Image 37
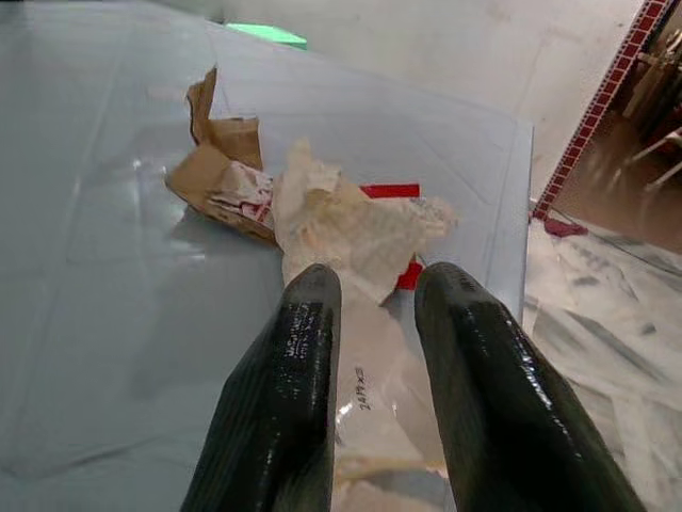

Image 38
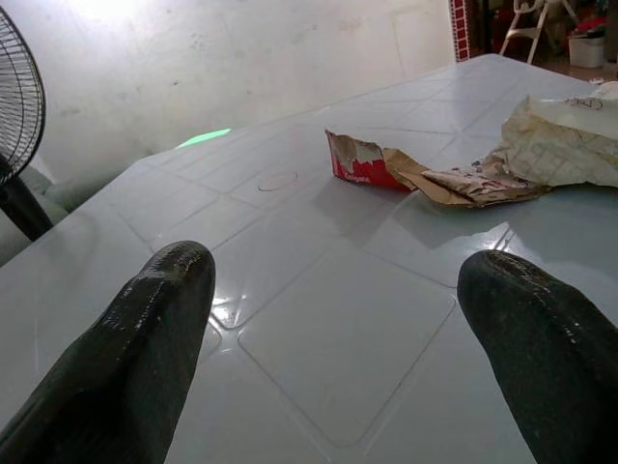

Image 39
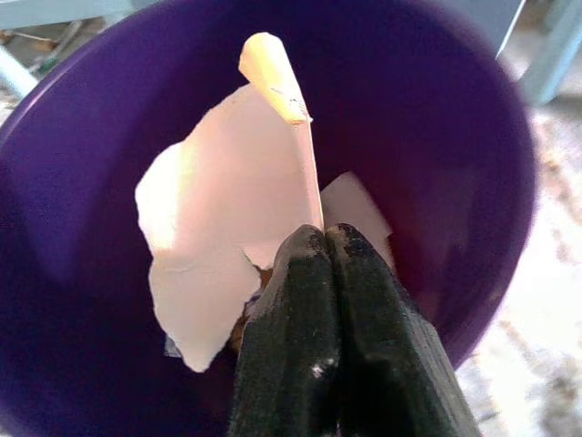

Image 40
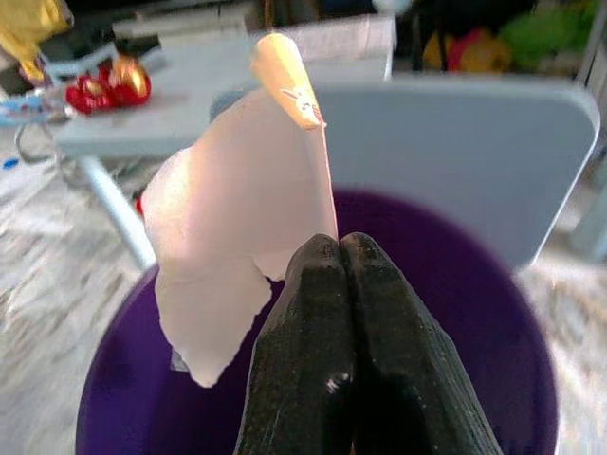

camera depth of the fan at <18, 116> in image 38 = 0.703 m
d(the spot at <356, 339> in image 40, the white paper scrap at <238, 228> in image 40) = 0.097 m
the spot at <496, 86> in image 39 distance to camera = 0.173 m
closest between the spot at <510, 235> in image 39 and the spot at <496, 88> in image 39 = the spot at <510, 235> in image 39
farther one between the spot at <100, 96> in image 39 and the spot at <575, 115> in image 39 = the spot at <575, 115> in image 39
